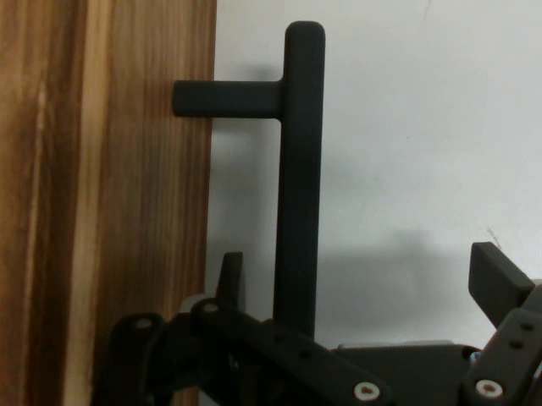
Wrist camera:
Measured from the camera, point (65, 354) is 128 millimetres away.
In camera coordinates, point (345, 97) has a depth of 243 millimetres.
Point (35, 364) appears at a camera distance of 120 millimetres.
